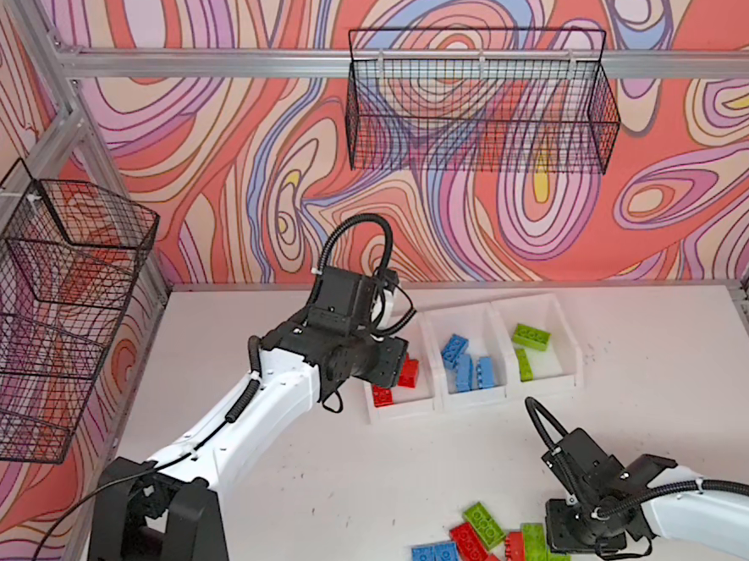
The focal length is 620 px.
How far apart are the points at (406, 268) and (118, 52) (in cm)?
60.4
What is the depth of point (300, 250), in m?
1.215
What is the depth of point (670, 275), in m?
1.290
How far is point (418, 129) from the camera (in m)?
1.046
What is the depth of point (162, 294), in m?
1.245
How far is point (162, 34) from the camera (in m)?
0.905
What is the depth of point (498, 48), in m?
0.943
